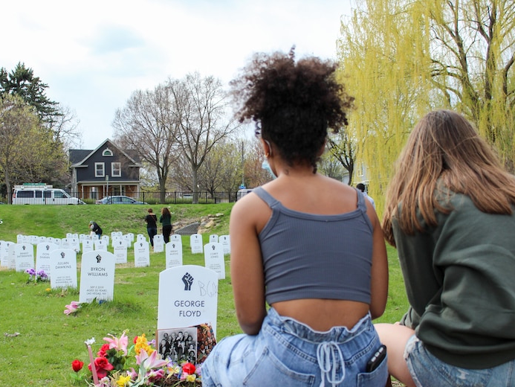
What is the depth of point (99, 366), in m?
5.01
